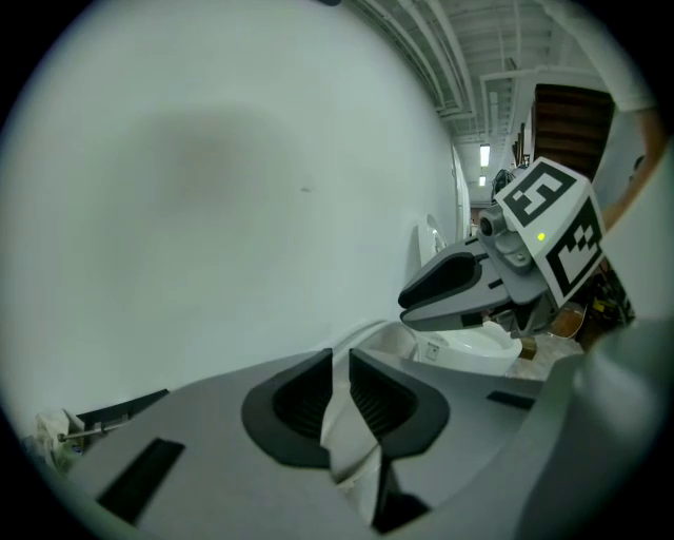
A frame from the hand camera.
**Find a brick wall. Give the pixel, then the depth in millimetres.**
No brick wall in view, so I can't say.

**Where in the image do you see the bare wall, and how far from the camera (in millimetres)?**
[211, 191], 227 mm

